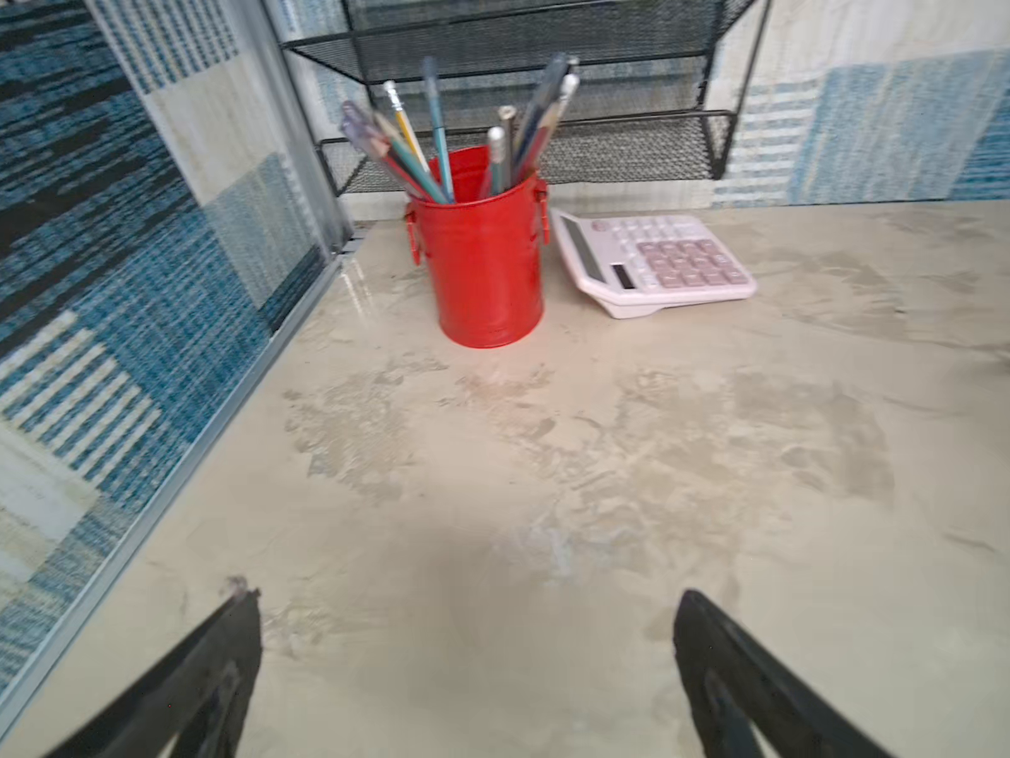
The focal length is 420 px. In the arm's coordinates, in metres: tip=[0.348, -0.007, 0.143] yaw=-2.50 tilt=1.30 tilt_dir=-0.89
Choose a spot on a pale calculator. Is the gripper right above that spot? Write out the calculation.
Pale calculator: at (647, 264)
Where the gripper would land: (510, 728)
Gap right in the image ≈ 0.134 m
Gap up in the image ≈ 0.274 m
Image right, in the arm's axes = (cos(yaw), sin(yaw)) = (cos(-2.50), sin(-2.50)) = (-0.801, -0.598)
Image up, in the arm's axes = (-sin(yaw), cos(yaw)) = (0.598, -0.801)
Move = gap right × image right + gap up × image up = 0.134 × (-0.801, -0.598) + 0.274 × (0.598, -0.801) = (0.057, -0.300) m
New position = tip + move = (0.348, -0.007) + (0.057, -0.300) = (0.405, -0.307) m
Distance to move = √(0.057² + (-0.300)²) = 0.305 m
Lined up (within 0.02 m)? 0.305 ≥ 0.02, so no
